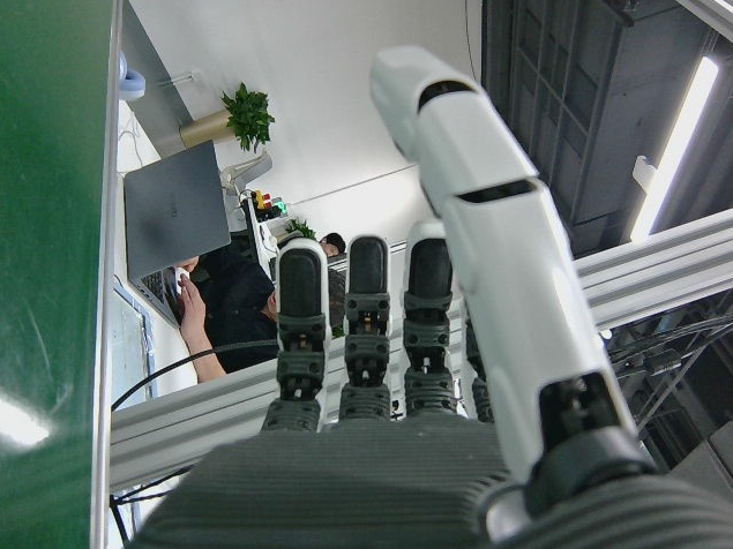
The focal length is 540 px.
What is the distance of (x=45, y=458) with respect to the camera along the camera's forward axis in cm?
25.6

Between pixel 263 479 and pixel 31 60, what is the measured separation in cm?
40.9

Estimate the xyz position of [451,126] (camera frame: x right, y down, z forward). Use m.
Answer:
(0.014, -0.024, 0.086)

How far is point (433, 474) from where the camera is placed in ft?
0.25

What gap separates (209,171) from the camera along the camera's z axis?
3.966 feet

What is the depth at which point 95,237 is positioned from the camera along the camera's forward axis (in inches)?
15.37

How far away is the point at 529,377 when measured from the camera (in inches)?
2.71

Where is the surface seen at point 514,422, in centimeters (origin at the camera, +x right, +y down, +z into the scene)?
(1.9, 1.9, 6.9)

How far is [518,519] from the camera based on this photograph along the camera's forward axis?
2.51 inches

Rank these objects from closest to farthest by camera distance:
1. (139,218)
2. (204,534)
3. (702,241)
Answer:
1. (204,534)
2. (702,241)
3. (139,218)

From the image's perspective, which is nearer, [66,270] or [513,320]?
[513,320]

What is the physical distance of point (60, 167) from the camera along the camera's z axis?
0.37 meters

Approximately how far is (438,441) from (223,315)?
5.018ft

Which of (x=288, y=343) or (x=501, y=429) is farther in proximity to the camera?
(x=288, y=343)

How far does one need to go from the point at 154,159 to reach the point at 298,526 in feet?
5.28

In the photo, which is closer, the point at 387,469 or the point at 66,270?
the point at 387,469

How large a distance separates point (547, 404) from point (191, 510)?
4.9cm

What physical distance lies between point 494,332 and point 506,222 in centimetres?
1.6

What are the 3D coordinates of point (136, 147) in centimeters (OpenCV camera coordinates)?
(-59.0, -32.8, 137.9)

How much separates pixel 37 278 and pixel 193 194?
930 mm

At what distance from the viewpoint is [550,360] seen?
68 mm

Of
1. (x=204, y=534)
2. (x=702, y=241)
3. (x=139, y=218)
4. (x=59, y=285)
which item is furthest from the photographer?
(x=139, y=218)

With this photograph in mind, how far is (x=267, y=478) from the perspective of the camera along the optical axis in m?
0.08
